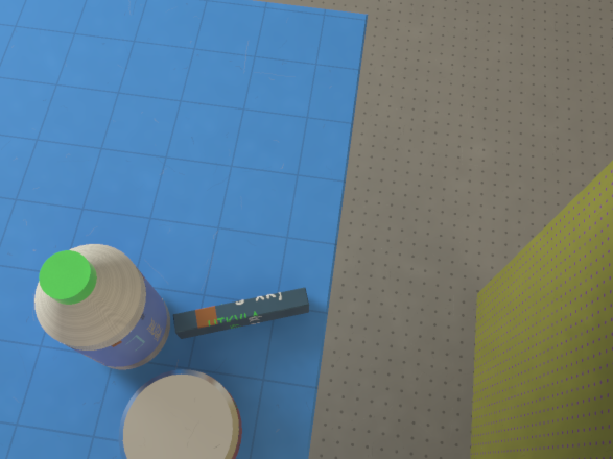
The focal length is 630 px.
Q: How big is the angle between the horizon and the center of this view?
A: 69°
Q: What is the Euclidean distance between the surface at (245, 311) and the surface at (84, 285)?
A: 146mm
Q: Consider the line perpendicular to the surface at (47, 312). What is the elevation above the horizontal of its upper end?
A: 37°
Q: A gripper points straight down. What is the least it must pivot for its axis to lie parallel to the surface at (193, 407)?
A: 90°
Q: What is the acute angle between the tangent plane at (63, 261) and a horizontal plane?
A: 0°
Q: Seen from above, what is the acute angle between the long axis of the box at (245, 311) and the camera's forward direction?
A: 77°
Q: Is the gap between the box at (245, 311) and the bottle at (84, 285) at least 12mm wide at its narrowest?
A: no
